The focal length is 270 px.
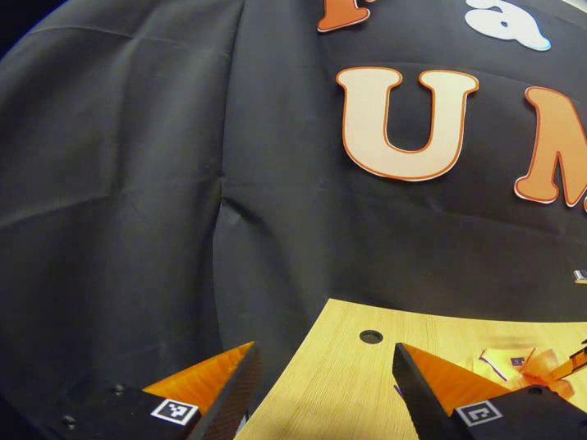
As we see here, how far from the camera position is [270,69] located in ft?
1.933

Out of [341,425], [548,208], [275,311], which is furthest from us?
[275,311]

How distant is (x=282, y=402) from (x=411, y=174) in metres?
0.610

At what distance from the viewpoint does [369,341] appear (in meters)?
0.541

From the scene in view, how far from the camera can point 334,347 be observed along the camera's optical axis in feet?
1.739

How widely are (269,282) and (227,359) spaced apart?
1.950ft

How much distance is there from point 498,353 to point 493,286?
21.1 centimetres

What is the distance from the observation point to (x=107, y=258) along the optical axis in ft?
1.367

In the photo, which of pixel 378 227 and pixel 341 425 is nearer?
pixel 341 425

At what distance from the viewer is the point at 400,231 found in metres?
0.615

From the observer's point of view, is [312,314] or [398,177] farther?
[312,314]

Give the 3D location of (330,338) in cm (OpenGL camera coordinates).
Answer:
(8.2, -32.3, -56.8)

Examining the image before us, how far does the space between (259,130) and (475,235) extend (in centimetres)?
60.6

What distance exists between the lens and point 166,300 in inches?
20.77

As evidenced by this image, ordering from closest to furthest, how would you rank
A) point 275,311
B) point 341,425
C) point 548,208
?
point 341,425
point 548,208
point 275,311

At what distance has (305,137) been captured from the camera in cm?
64.3

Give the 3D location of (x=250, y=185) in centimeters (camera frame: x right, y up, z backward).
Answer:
(-10.8, 9.9, -64.8)

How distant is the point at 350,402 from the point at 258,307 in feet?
1.346

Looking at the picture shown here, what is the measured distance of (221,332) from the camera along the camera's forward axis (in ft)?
2.246

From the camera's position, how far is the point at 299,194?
66.5 cm

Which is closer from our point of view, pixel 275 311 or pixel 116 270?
pixel 116 270

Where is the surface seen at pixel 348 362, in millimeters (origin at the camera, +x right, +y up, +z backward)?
(108, -344, -474)

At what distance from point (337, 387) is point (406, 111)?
27.11 inches
